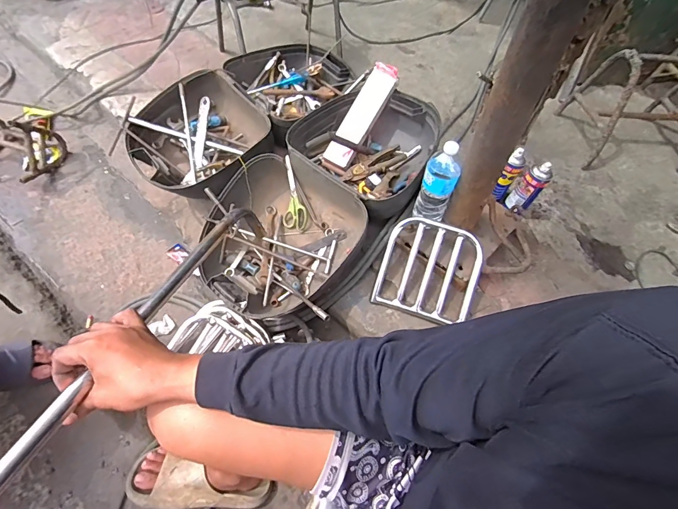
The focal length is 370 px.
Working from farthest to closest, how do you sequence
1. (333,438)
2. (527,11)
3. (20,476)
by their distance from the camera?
(20,476), (527,11), (333,438)

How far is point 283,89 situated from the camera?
1.282 m

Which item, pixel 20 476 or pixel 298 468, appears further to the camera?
pixel 20 476

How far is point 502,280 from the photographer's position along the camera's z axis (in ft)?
3.299

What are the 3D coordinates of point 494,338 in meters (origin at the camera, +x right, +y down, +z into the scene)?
(0.115, 0.062, 0.274)

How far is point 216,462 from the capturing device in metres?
0.426

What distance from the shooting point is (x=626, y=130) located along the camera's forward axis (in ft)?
4.410

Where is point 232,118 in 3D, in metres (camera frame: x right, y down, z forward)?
(-0.356, -0.455, 1.239)

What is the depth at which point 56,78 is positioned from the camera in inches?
60.97

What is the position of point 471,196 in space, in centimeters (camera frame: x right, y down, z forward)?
(31.6, -13.7, 88.4)

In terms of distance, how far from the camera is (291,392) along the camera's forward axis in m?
0.397

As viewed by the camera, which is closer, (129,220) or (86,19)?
(129,220)

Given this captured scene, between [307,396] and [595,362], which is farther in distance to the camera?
[307,396]

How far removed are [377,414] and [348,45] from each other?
5.234ft

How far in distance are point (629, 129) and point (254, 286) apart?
1434 mm

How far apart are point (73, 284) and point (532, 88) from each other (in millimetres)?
1269

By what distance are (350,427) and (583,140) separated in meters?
1.403

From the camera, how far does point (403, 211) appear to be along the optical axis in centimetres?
102.1

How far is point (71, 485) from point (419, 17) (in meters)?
2.055

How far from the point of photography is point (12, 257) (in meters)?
1.119

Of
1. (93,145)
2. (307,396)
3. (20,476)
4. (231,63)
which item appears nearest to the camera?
(307,396)

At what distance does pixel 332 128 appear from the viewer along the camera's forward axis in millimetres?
1187

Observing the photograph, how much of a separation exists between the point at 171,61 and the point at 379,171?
3.268ft
